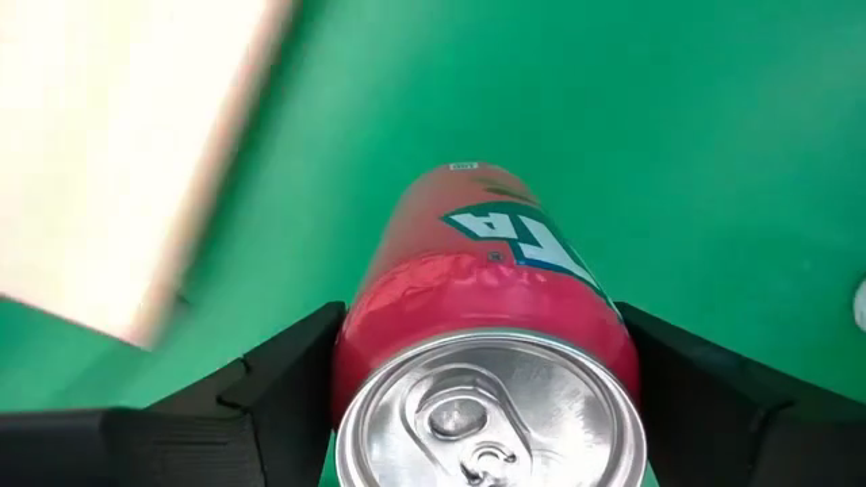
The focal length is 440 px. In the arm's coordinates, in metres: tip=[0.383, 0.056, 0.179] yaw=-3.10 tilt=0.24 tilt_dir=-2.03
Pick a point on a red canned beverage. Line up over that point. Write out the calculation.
Red canned beverage: pixel (482, 292)
Going straight down, the gripper lands at: (478, 325)
Gap right in the picture ~ -0.006 m
Gap up in the picture ~ 0.016 m
Picture right, in the arm's axes = (cos(yaw), sin(yaw)) = (cos(-3.10), sin(-3.10)) = (-0.999, -0.042)
Picture up, in the arm's axes = (-sin(yaw), cos(yaw)) = (0.042, -0.999)
Move = gap right * picture right + gap up * picture up = -0.006 * (-0.999, -0.042) + 0.016 * (0.042, -0.999) = (0.007, -0.016) m
New position = tip + move = (0.383, 0.056) + (0.007, -0.016) = (0.390, 0.040) m
Distance to move = sqrt(0.007**2 + (-0.016)**2) = 0.017 m
Lined up before moving (within 0.02 m)? 0.017 < 0.02, so yes
